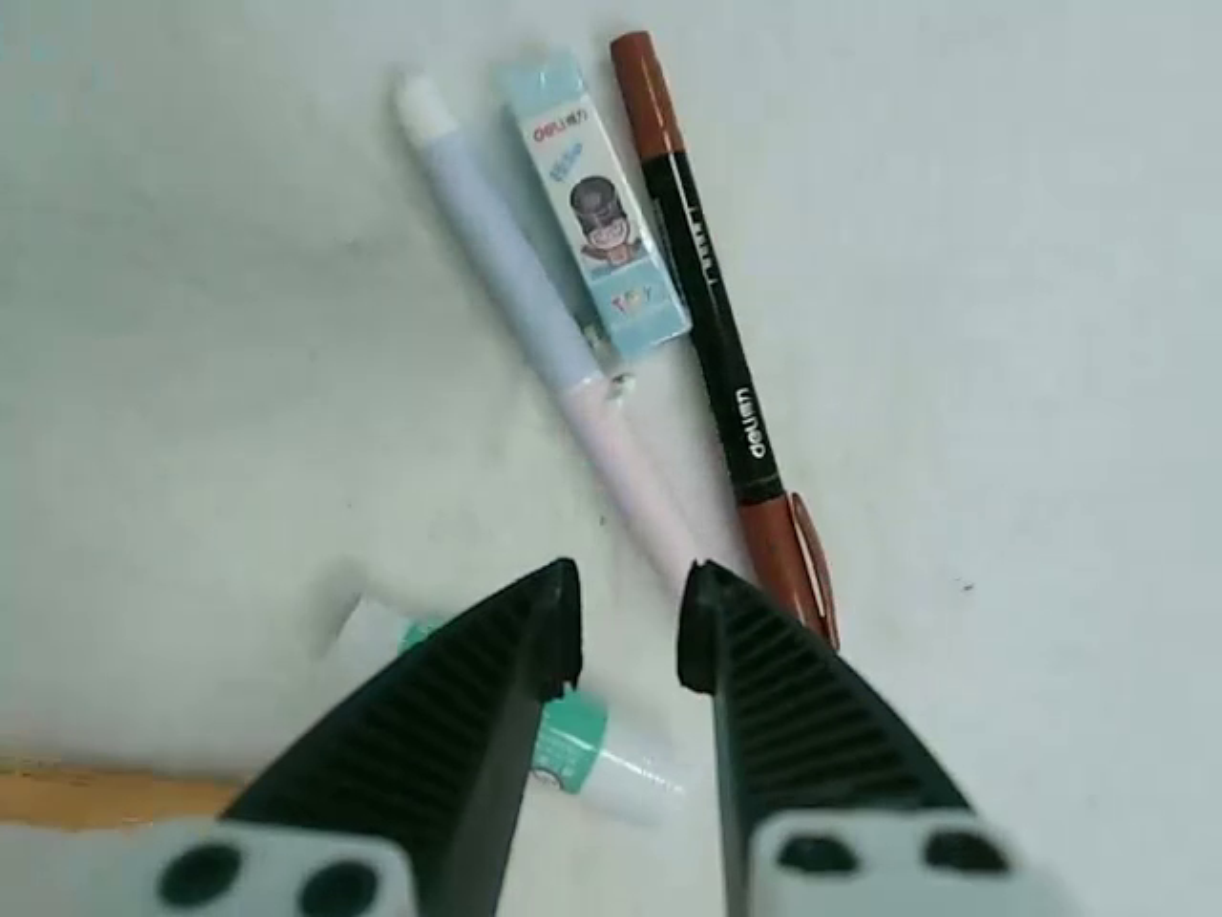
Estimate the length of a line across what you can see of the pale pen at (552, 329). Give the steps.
Physical size ~ 1.3 cm
Edge pixels: (522, 347), (573, 317)
Apparent size = sqrt((573 - 522)**2 + (347 - 317)**2) = 59 px
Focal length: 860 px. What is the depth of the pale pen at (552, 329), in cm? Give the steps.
Distance = focal length * physical size / apparent size = 860 * 1.3 / 59 = 18.9 cm
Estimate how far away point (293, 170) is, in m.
0.182
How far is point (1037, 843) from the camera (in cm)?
21.4
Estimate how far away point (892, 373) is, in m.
0.194
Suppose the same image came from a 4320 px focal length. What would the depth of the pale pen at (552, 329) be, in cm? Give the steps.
Distance = focal length * physical size / apparent size = 4320 * 1.3 / 59 = 95.2 cm
